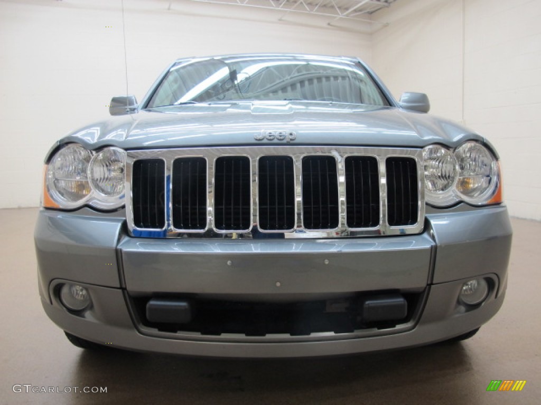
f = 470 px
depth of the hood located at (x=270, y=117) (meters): 1.977
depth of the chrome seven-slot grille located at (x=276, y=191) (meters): 1.765
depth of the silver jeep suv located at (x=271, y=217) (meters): 1.767
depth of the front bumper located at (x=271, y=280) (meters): 1.646
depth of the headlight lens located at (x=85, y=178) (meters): 1.853
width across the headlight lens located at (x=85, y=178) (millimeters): 310
